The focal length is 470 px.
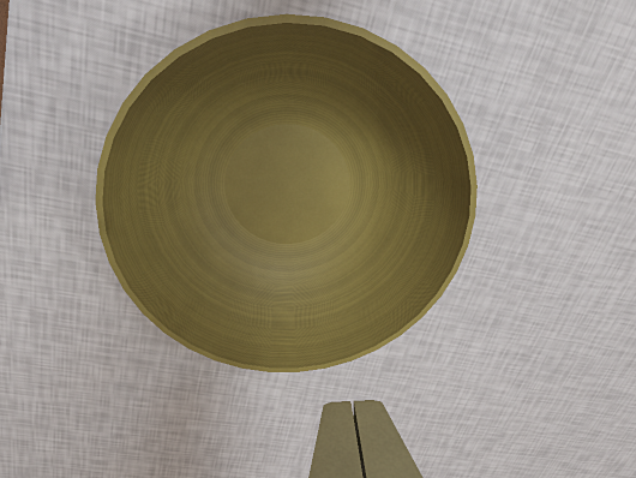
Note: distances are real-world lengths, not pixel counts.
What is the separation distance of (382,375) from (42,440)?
25.1 cm

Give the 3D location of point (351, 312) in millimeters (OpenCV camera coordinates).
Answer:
(19, 43, 271)

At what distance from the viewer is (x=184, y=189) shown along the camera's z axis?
252 millimetres

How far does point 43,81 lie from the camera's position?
235 millimetres

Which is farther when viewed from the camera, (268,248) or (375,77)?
(268,248)

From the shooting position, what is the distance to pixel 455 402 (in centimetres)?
35.7

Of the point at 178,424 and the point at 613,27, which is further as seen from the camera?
the point at 178,424

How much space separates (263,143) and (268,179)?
0.81 inches

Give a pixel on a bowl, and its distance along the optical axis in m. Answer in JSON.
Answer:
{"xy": [286, 193], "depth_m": 0.269}

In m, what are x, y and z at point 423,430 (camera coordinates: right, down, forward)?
(0.083, 0.151, 0.366)

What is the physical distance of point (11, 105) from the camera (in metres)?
0.238

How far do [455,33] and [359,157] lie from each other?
80 mm

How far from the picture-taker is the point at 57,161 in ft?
0.827

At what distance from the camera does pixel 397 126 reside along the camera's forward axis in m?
0.240

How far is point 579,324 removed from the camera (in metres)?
0.337

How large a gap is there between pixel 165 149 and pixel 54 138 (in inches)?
2.61

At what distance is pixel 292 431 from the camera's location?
0.353m

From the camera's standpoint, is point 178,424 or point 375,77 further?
point 178,424
